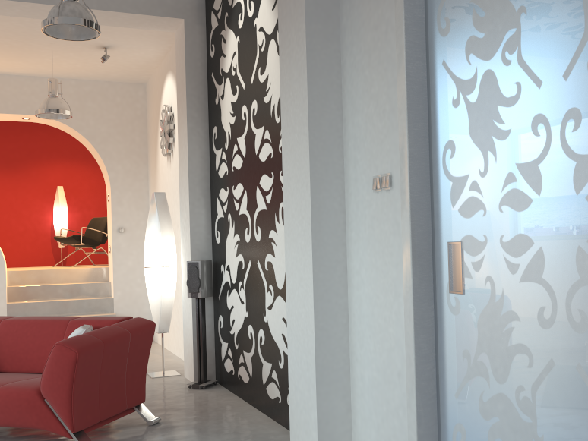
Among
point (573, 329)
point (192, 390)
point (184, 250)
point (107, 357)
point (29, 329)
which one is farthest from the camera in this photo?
point (184, 250)

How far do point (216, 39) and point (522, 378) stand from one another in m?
4.38

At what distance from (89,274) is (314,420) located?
6624mm

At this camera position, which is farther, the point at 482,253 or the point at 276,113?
the point at 276,113

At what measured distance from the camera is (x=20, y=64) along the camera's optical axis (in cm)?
824

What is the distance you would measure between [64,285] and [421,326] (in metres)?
7.12

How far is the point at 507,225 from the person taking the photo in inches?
98.4

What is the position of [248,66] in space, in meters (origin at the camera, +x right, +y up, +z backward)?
(-0.34, 1.15, -5.09)

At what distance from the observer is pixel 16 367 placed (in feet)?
15.9

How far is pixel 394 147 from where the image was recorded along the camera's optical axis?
309 centimetres

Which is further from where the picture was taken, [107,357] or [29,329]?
[29,329]

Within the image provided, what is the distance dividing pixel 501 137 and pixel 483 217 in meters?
0.32

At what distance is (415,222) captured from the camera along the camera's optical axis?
2.94 metres

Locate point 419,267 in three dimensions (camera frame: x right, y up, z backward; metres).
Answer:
(0.55, -0.21, -2.94)

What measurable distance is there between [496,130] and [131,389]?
316 centimetres

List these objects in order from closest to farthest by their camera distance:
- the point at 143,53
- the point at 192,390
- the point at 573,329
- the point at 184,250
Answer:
the point at 573,329
the point at 192,390
the point at 184,250
the point at 143,53

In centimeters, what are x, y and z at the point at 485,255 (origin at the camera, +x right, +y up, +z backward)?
(75, -14, -262)

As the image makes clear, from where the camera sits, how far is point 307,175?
3543 mm

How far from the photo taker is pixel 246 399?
526cm

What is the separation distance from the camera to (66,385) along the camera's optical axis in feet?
13.2

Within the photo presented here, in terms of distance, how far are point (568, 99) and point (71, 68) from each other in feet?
24.3

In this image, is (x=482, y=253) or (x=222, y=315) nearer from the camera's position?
(x=482, y=253)

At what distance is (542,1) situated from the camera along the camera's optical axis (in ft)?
7.63
